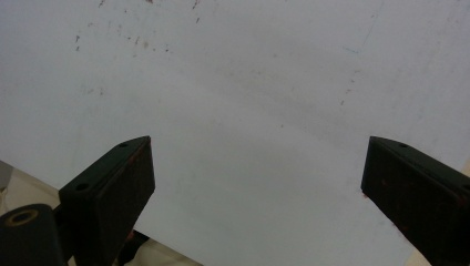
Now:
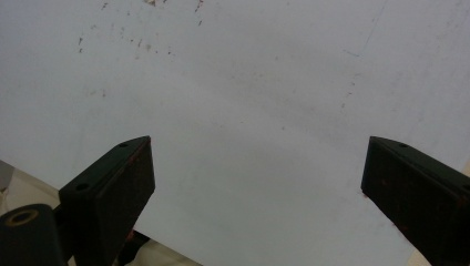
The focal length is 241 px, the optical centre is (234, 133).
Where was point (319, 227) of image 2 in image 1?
[319, 226]
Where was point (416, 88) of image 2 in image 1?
[416, 84]
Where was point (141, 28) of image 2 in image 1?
[138, 25]
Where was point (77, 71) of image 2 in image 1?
[74, 69]
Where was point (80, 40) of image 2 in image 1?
[77, 38]
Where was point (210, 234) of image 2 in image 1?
[208, 233]
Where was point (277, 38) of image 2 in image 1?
[275, 35]
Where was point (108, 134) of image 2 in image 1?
[105, 133]
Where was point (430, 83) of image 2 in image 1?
[430, 80]
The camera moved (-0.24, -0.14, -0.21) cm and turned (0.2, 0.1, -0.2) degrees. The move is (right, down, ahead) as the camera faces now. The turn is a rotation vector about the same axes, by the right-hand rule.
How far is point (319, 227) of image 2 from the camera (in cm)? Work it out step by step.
Match in image 1: (319, 226)
Lens distortion: small
Corrected for the turn = (319, 226) rotated by (-0.2, -0.1, 0.2) degrees = (318, 227)
Parallax in x = 318 - 319 = -1 px, too small to triangulate
Depth by eye: about 25.7 cm
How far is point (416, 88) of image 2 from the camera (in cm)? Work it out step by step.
Match in image 1: (416, 84)
Lens distortion: small
Corrected for the turn = (416, 84) rotated by (-0.2, -0.1, 0.2) degrees = (415, 86)
Parallax in y = 86 - 88 = -2 px, too small to triangulate
Depth by eye: about 22.9 cm
